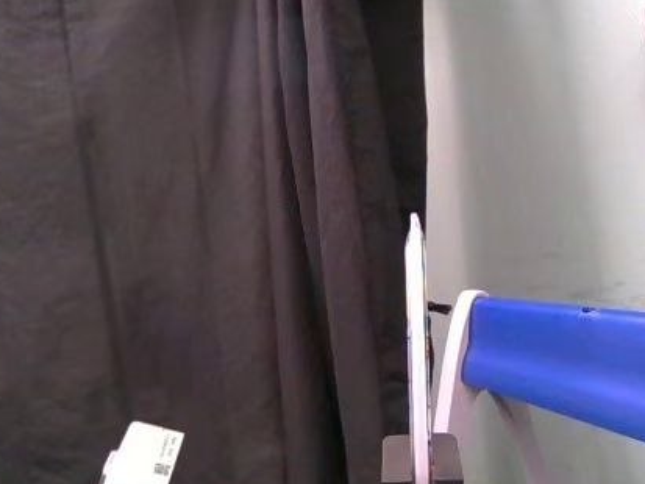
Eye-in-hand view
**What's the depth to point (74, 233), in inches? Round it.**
44 in

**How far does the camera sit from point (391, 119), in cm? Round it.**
119 cm

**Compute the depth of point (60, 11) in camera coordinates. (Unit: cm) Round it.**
112 cm

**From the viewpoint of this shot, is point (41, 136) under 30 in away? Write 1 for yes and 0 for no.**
0

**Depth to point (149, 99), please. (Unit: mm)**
1133 mm

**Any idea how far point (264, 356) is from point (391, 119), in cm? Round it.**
51 cm

